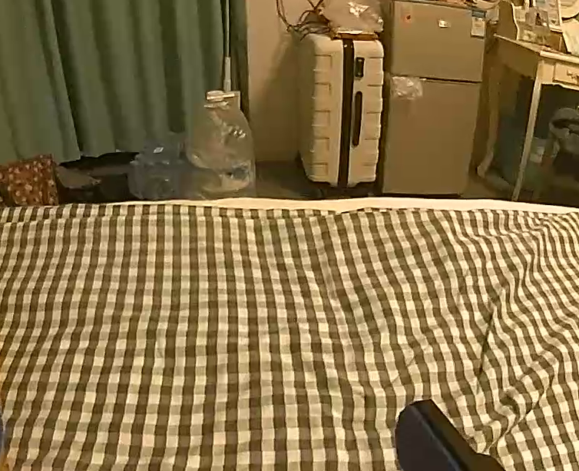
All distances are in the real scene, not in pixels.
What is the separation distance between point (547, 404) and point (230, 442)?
0.274 m

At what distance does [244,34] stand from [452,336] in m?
1.717

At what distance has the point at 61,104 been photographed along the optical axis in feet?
6.098

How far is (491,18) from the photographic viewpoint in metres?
1.757

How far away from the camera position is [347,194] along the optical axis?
1.839m

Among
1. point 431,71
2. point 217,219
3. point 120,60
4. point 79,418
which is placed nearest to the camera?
point 79,418

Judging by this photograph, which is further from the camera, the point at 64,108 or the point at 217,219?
the point at 64,108

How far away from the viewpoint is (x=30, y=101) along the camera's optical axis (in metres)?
1.675

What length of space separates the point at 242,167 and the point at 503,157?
1.180 meters

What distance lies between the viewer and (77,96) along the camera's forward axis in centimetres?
189.2

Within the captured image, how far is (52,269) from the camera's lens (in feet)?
1.518

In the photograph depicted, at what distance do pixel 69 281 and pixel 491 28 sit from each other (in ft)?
6.459

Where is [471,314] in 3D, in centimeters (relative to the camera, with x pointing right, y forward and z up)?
(18.3, 44.1, -7.5)

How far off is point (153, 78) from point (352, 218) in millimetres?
1690

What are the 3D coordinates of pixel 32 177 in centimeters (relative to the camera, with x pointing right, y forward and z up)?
(-94.9, 157.4, 23.1)

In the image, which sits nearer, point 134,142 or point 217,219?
point 217,219

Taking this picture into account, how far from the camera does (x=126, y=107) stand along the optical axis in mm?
1978

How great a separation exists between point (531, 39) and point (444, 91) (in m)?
0.509

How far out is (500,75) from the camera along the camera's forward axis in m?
1.827

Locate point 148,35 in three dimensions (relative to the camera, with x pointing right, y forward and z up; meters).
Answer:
(-0.570, 1.833, 0.864)

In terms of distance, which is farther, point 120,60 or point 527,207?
point 120,60

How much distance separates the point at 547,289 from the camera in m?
0.468

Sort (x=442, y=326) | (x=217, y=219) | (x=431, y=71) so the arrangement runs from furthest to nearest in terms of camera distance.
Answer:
(x=431, y=71), (x=217, y=219), (x=442, y=326)
